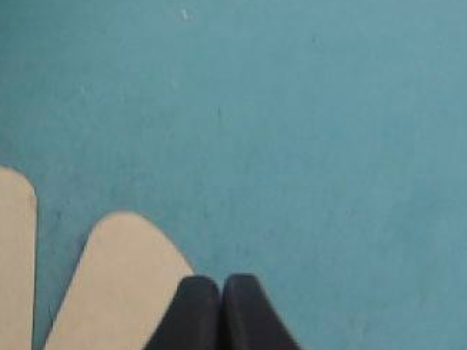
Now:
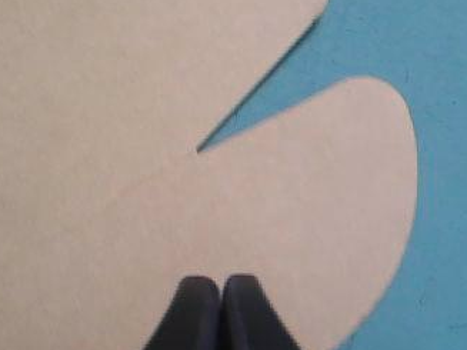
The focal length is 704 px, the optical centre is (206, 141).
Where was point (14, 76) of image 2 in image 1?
out of view
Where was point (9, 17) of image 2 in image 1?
out of view
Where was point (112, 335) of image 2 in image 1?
out of view
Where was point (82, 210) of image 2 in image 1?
out of view
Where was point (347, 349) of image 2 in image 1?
out of view
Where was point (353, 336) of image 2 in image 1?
out of view
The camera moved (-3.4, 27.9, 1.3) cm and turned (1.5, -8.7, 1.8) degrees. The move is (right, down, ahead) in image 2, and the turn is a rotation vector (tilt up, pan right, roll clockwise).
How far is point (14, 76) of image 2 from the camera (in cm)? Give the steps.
Match in image 1: out of view, so can't triangulate
Depth ≈ 31.7 cm
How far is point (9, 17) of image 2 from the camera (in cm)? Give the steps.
Match in image 1: out of view, so can't triangulate
Depth ≈ 32.6 cm
